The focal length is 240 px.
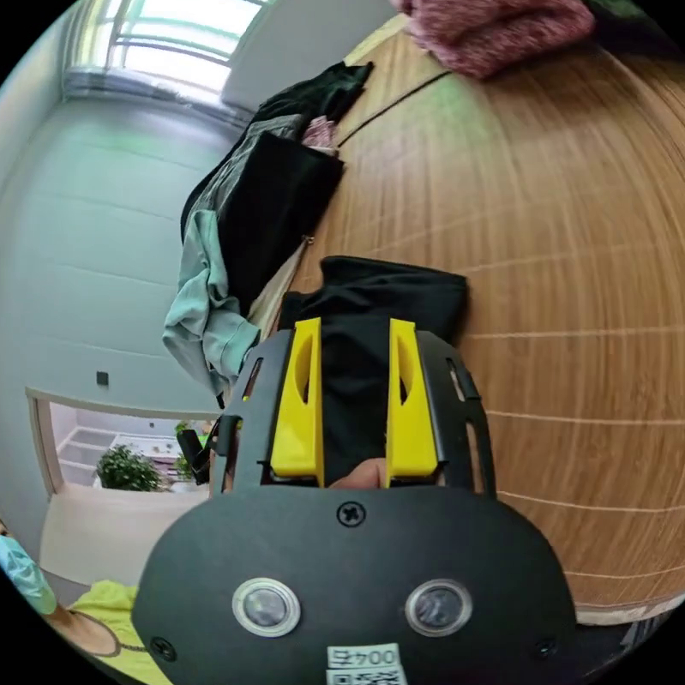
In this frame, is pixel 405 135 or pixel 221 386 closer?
pixel 405 135

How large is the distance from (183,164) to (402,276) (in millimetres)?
2729

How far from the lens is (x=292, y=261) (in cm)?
58.6

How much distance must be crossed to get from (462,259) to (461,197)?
8.9 cm

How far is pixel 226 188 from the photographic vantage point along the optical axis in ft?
2.032

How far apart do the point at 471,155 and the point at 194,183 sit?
2600 mm

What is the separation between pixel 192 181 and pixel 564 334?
2.800 m

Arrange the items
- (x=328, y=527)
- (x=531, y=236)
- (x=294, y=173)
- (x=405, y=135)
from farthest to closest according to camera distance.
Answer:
(x=294, y=173) → (x=405, y=135) → (x=531, y=236) → (x=328, y=527)

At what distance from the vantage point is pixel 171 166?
157.9 centimetres

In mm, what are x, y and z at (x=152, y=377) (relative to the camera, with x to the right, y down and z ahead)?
(-1637, 314, 1672)

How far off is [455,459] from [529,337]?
18.0cm

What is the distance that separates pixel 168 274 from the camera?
1746mm

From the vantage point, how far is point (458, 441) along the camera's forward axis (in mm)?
65

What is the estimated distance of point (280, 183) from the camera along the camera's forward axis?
19.93 inches

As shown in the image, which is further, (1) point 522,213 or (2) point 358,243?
(2) point 358,243

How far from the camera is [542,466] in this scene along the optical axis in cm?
14.3

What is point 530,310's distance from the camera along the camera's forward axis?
6.89 inches

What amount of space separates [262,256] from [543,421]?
0.670 meters

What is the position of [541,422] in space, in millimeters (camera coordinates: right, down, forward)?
(168, 71, 153)

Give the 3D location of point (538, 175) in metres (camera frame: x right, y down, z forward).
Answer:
(0.211, -0.180, 0.162)

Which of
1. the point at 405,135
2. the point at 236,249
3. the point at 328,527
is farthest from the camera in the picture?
the point at 236,249

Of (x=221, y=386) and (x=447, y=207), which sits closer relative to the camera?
(x=447, y=207)

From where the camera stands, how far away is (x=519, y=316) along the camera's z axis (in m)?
0.182
